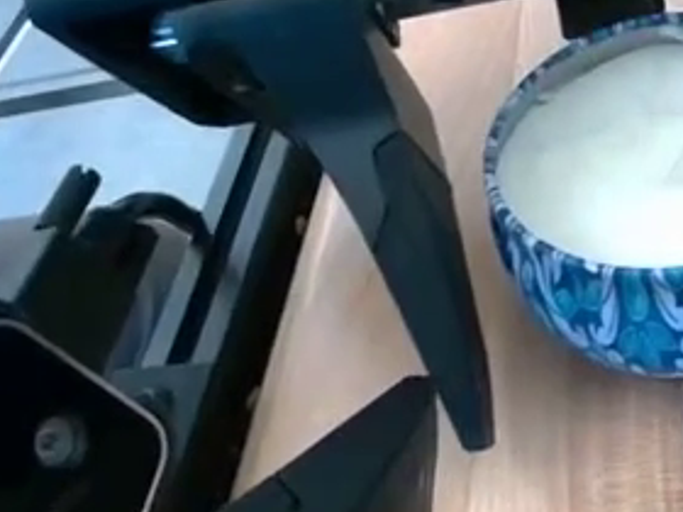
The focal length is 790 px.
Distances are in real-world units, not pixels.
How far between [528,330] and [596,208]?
0.036m

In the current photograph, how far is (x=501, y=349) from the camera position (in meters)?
0.149

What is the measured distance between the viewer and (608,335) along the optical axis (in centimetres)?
11.6

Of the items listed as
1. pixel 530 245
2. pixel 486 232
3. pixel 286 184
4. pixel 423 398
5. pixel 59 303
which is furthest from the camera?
pixel 286 184

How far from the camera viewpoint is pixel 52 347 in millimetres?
133

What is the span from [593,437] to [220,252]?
0.102m

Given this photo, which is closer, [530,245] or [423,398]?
[423,398]

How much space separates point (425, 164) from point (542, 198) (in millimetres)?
20

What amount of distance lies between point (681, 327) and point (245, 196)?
0.403ft

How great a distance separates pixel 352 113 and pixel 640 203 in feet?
0.158

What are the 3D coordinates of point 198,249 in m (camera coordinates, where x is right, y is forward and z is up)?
(-0.032, 0.196, 0.001)

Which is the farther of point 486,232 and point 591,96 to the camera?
point 486,232

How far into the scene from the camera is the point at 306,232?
7.70 inches

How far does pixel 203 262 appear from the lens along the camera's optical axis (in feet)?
0.634

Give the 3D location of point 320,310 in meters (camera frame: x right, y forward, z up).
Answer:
(-0.004, 0.174, -0.012)

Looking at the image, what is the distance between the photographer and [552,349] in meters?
0.144

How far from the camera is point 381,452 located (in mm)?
81

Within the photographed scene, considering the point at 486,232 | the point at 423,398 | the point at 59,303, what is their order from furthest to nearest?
the point at 486,232
the point at 59,303
the point at 423,398

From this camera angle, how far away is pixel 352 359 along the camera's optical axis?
0.532 feet

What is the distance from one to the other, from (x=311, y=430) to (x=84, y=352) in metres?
0.042

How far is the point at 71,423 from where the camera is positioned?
13.3cm

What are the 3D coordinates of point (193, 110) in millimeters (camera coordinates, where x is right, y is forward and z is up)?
(-27, 163, 28)

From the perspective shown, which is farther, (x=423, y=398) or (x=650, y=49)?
(x=650, y=49)
